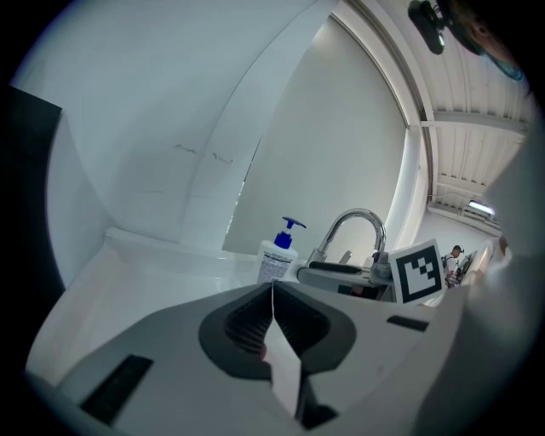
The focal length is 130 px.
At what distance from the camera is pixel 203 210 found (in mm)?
235

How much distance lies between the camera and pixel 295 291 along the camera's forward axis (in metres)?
0.08

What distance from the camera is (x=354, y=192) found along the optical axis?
0.68 metres

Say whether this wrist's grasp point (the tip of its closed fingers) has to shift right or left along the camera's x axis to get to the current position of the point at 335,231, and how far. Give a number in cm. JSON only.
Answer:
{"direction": "right", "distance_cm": 16.4}

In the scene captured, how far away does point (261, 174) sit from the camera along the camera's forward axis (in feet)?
1.36

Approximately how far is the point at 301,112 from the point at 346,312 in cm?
58.0

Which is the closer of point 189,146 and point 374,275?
point 374,275

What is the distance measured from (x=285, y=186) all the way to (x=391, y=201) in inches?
53.49

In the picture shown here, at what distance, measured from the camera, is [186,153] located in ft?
0.63

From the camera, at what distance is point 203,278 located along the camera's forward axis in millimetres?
232

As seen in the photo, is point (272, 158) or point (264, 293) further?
point (272, 158)

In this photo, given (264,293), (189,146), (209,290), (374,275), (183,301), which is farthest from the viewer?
(209,290)

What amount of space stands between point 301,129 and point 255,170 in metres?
0.25

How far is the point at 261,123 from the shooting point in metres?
0.23

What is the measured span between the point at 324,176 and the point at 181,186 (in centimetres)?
53.2

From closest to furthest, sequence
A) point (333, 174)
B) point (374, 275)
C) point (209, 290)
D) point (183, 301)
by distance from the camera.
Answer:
point (374, 275)
point (183, 301)
point (209, 290)
point (333, 174)

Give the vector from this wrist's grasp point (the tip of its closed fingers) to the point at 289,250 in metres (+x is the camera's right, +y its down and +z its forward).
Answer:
(0.023, 0.007, 0.124)

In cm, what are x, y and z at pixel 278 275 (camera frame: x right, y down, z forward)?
(1.1, 10.9, 23.2)

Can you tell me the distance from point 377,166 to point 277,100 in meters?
0.93

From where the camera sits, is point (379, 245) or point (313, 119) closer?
point (379, 245)

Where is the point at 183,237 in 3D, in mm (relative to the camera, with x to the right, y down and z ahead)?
(-184, 39, 231)

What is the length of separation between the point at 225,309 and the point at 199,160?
241 millimetres

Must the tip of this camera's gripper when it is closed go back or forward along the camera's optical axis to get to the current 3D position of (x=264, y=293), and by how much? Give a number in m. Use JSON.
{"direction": "back", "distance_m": 0.021}

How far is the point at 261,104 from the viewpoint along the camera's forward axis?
216 millimetres

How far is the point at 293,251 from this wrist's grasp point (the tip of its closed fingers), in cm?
13.4

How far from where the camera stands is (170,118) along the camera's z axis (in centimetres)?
15.9

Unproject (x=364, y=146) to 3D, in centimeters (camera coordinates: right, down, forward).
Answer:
(54.6, -43.0, 61.9)
